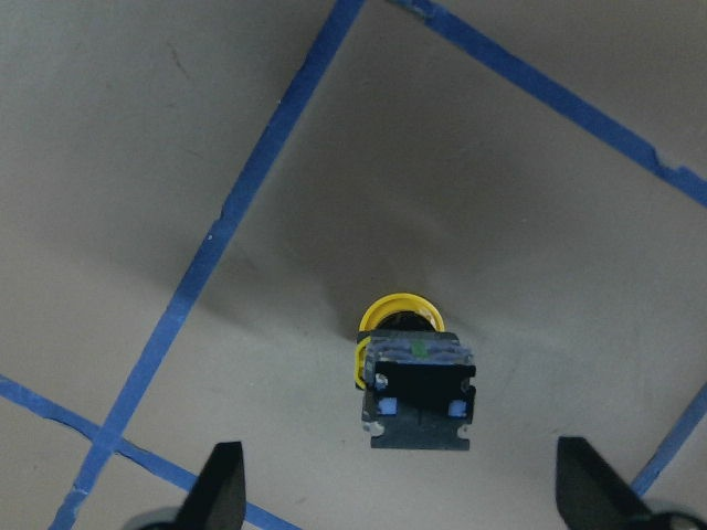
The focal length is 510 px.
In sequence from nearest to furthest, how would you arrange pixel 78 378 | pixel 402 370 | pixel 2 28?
pixel 402 370 → pixel 2 28 → pixel 78 378

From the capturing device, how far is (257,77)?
21.7 cm

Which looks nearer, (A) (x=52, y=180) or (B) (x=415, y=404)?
(B) (x=415, y=404)

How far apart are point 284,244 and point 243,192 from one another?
0.095 ft

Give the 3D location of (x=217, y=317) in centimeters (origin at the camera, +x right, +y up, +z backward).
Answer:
(-6.4, -2.3, -23.6)

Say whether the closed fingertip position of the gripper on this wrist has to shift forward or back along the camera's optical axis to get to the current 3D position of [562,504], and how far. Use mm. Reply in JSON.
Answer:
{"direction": "back", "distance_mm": 20}

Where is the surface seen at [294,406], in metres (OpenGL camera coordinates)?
(-0.030, -0.067, -0.244)

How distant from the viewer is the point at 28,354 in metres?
0.238

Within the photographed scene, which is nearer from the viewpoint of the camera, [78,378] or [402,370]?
[402,370]

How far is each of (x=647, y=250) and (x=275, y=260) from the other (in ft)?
0.554

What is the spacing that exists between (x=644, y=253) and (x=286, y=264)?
163mm

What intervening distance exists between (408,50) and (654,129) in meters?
0.113

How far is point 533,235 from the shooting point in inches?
9.07

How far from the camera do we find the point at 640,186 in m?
0.227

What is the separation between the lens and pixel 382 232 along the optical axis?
0.752 feet

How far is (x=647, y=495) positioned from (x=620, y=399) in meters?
0.055

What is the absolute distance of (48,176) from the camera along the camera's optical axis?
0.223m

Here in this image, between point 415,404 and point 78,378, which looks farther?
point 78,378

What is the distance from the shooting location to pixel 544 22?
215mm

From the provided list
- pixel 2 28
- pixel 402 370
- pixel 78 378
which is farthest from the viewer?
pixel 78 378

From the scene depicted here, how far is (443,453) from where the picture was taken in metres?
0.249

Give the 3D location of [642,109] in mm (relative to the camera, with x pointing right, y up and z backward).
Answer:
(124, 68, -221)

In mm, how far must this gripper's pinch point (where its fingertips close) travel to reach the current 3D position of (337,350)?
84

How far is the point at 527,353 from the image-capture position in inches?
9.47

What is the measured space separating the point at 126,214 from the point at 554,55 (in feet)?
0.647

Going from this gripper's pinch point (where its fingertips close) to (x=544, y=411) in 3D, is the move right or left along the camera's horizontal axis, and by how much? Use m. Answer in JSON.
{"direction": "right", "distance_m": 0.078}

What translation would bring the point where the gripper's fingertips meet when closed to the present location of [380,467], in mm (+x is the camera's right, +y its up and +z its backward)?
(-1, -41, -90)
